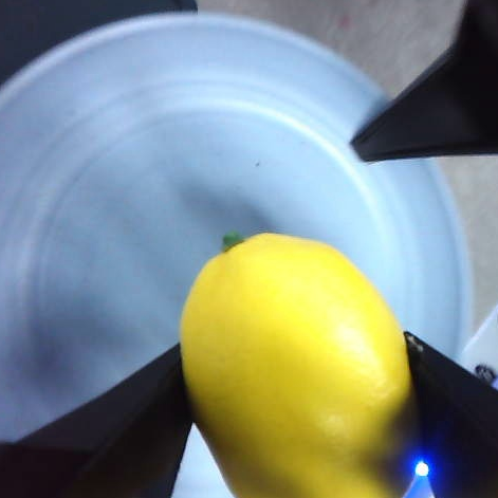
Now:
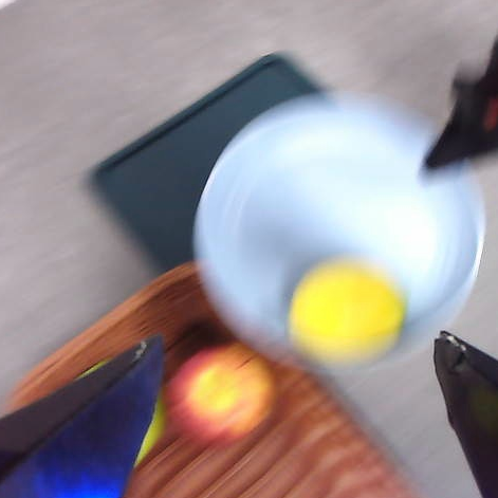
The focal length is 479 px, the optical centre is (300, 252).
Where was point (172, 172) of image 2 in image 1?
out of view
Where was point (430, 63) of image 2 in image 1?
out of view
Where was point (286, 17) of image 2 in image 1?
out of view
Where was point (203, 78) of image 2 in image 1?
out of view
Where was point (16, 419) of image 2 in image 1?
on the gripper
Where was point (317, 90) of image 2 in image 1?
out of view
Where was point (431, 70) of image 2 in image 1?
out of view
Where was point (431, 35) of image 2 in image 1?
out of view
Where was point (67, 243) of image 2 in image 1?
out of view
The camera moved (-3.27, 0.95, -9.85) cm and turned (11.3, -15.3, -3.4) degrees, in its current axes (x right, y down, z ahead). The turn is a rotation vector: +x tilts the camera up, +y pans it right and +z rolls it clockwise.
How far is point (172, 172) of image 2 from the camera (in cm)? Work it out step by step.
Match in image 1: out of view, so can't triangulate
Depth ≈ 51.3 cm
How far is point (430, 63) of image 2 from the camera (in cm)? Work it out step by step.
Match in image 1: out of view, so can't triangulate
Depth ≈ 56.5 cm
